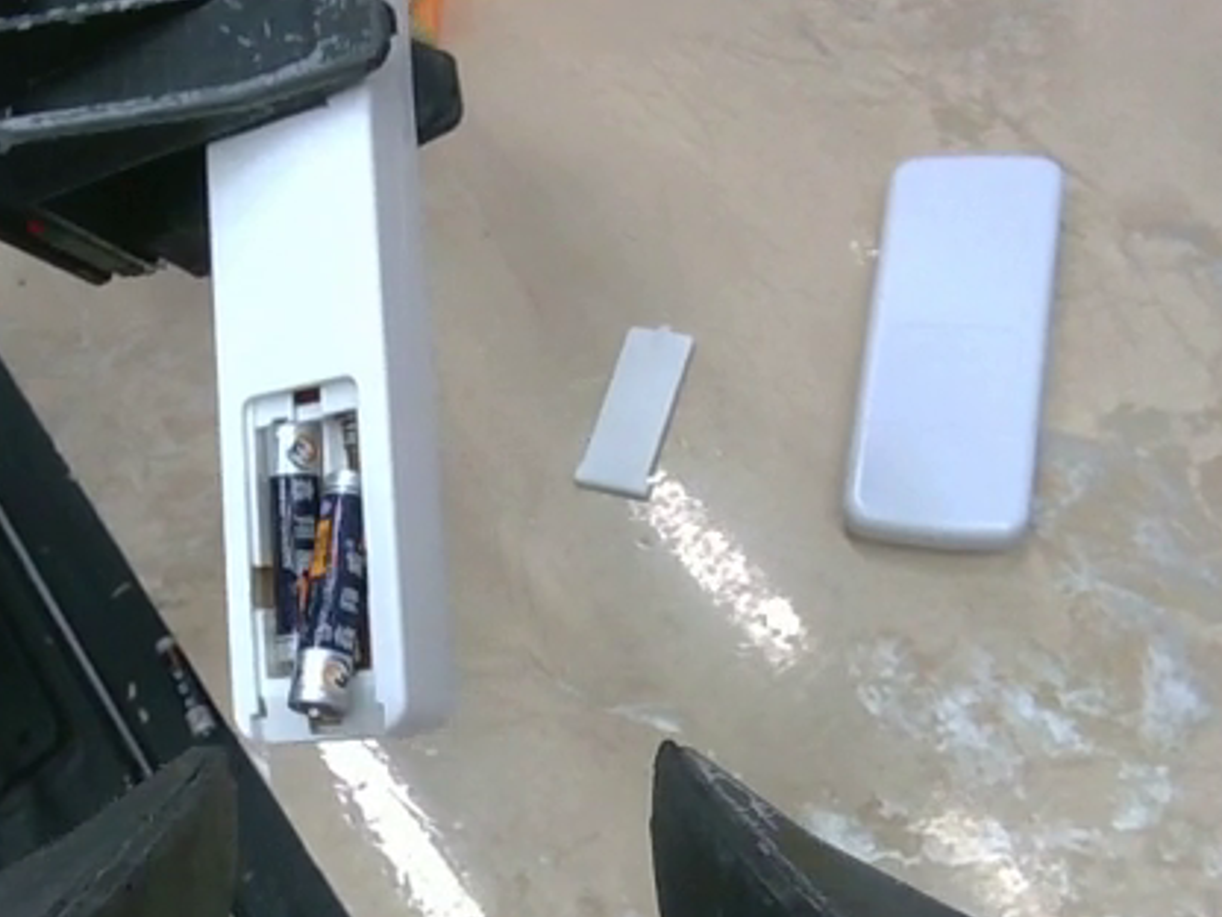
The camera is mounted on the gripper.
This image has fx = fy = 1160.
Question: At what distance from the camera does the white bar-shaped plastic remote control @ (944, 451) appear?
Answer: about 35.1 centimeters

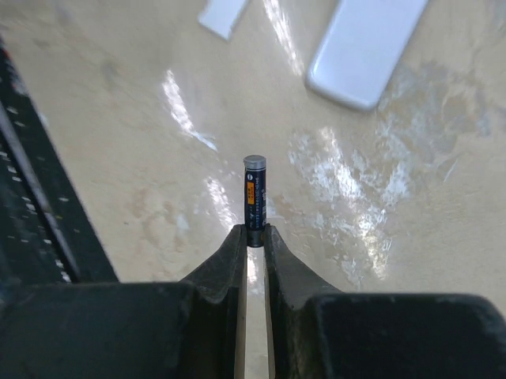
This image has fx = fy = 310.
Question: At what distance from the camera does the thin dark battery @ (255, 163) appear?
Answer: about 12.8 centimeters

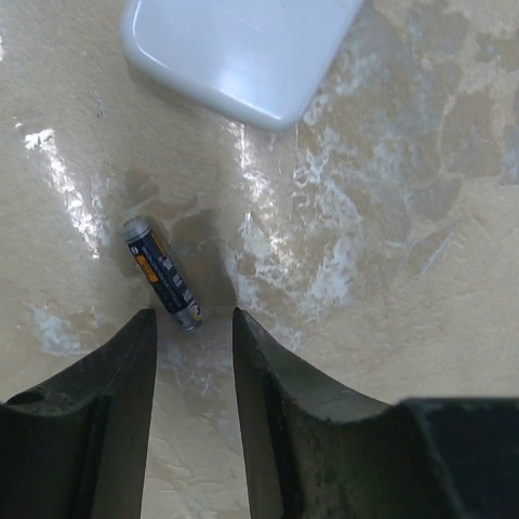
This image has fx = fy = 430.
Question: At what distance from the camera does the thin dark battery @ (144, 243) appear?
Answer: about 13.6 centimeters

